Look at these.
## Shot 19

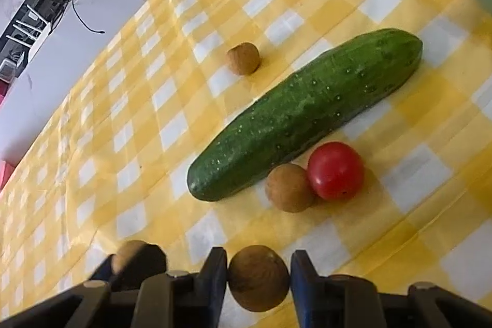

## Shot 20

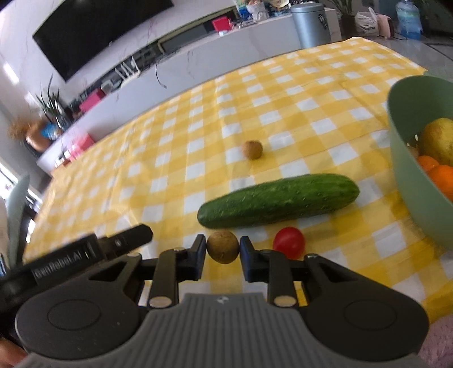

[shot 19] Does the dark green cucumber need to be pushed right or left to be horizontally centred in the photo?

left

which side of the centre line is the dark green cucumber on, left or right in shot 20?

right

